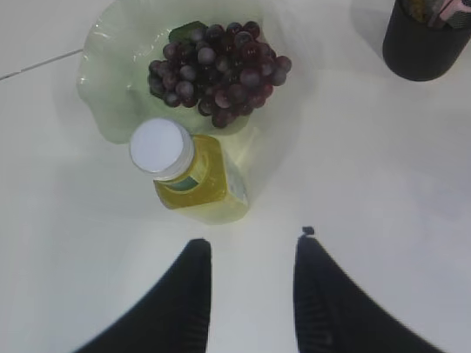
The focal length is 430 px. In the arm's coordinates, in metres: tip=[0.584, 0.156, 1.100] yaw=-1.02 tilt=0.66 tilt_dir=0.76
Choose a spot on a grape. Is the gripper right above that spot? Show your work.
Grape: pixel (250, 78)
Going straight down, the gripper lands at: (299, 278)
Error right in the image: about -0.039 m
Error up in the image: about 0.180 m
Image right, in the arm's axes = (cos(yaw), sin(yaw)) = (cos(-1.02), sin(-1.02)) = (0.523, -0.852)
Image up, in the arm's axes = (-sin(yaw), cos(yaw)) = (0.852, 0.523)
Move = error right * image right + error up * image up = -0.039 * (0.523, -0.852) + 0.180 * (0.852, 0.523) = (0.133, 0.127) m
Goal = tip + move = (0.584, 0.156) + (0.133, 0.127) = (0.717, 0.283) m
Length of the move = sqrt(0.133^2 + 0.127^2) = 0.184 m
Lined up (within 0.02 m)? 0.184 >= 0.02, so no
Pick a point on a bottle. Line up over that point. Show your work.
Bottle: pixel (198, 182)
Going straight down, the gripper lands at: (299, 278)
Error right in the image: about -0.071 m
Error up in the image: about 0.070 m
Image right, in the arm's axes = (cos(yaw), sin(yaw)) = (cos(-1.02), sin(-1.02)) = (0.523, -0.852)
Image up, in the arm's axes = (-sin(yaw), cos(yaw)) = (0.852, 0.523)
Move = error right * image right + error up * image up = -0.071 * (0.523, -0.852) + 0.070 * (0.852, 0.523) = (0.023, 0.097) m
Goal = tip + move = (0.584, 0.156) + (0.023, 0.097) = (0.607, 0.253) m
Length of the move = sqrt(0.023^2 + 0.097^2) = 0.100 m
Lined up before the move (within 0.02 m)? 0.100 >= 0.02, so no
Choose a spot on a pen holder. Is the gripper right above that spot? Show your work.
Pen holder: pixel (420, 52)
Going straight down, the gripper lands at: (299, 278)
Error right in the image: about 0.124 m
Error up in the image: about 0.215 m
Image right, in the arm's axes = (cos(yaw), sin(yaw)) = (cos(-1.02), sin(-1.02)) = (0.523, -0.852)
Image up, in the arm's axes = (-sin(yaw), cos(yaw)) = (0.852, 0.523)
Move = error right * image right + error up * image up = 0.124 * (0.523, -0.852) + 0.215 * (0.852, 0.523) = (0.248, 0.007) m
Goal = tip + move = (0.584, 0.156) + (0.248, 0.007) = (0.832, 0.163) m
Length of the move = sqrt(0.248^2 + 0.007^2) = 0.248 m
Lined up (within 0.02 m)? 0.248 >= 0.02, so no
